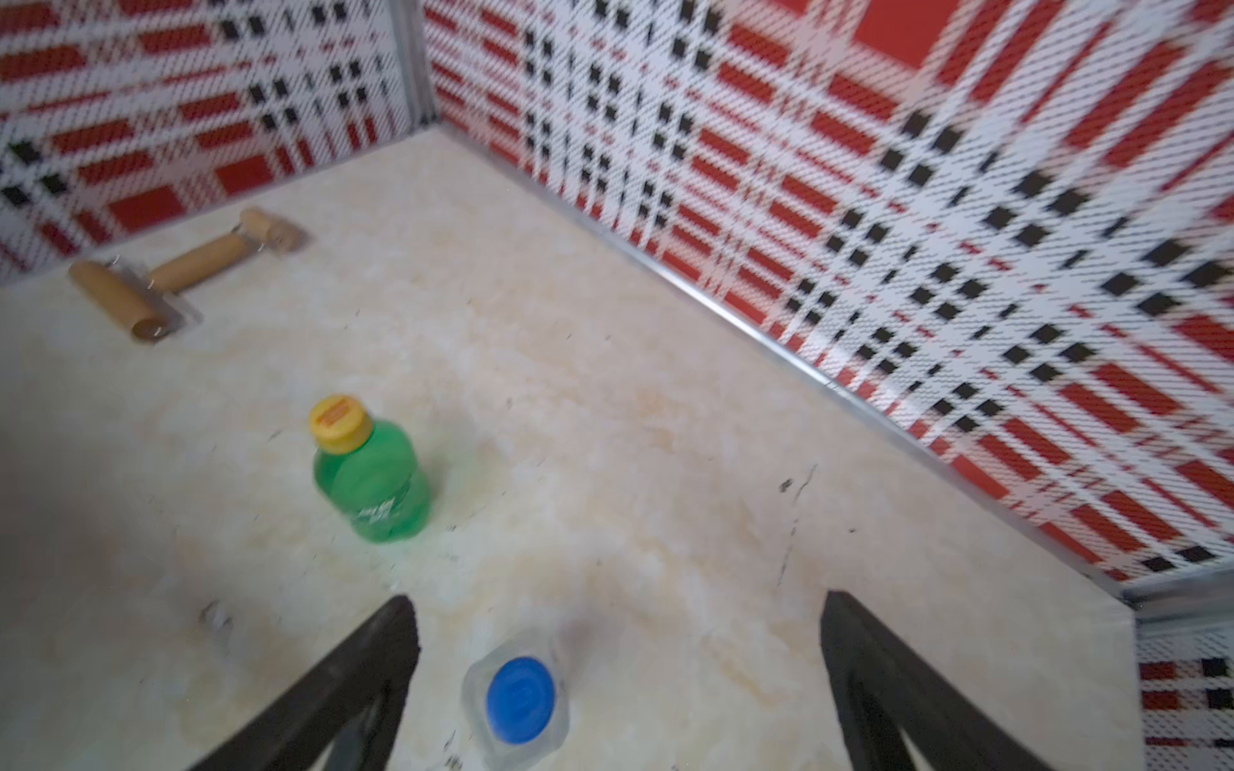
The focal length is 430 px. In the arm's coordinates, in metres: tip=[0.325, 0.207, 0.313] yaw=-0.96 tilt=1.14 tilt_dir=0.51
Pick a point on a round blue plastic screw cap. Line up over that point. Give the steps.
Round blue plastic screw cap: at (520, 700)
Going straight down, the gripper lands at: (558, 688)
Gap right in the image ≈ -0.018 m
Gap up in the image ≈ -0.005 m
Image right, in the arm's axes = (cos(yaw), sin(yaw)) = (cos(-0.96), sin(-0.96)) = (0.574, -0.819)
Image up, in the arm's axes = (-sin(yaw), cos(yaw)) = (0.819, 0.574)
Move = gap right × image right + gap up × image up = -0.018 × (0.574, -0.819) + (-0.005) × (0.819, 0.574) = (-0.014, 0.012) m
New position = tip + move = (0.325, 0.207) + (-0.014, 0.012) = (0.311, 0.219) m
Length of the move = √((-0.014)² + 0.012²) = 0.018 m
Lined up before the move (within 0.02 m)? 0.018 < 0.02, so yes
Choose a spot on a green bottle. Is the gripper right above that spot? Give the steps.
Green bottle: at (366, 469)
Going straight down, the gripper lands at: (558, 688)
Gap right in the image ≈ -0.135 m
Gap up in the image ≈ 0.111 m
Image right, in the arm's axes = (cos(yaw), sin(yaw)) = (cos(-0.96), sin(-0.96)) = (0.574, -0.819)
Image up, in the arm's axes = (-sin(yaw), cos(yaw)) = (0.819, 0.574)
Move = gap right × image right + gap up × image up = -0.135 × (0.574, -0.819) + 0.111 × (0.819, 0.574) = (0.013, 0.174) m
New position = tip + move = (0.325, 0.207) + (0.013, 0.174) = (0.338, 0.381) m
Length of the move = √(0.013² + 0.174²) = 0.174 m
Lined up (within 0.02 m)? 0.174 ≥ 0.02, so no
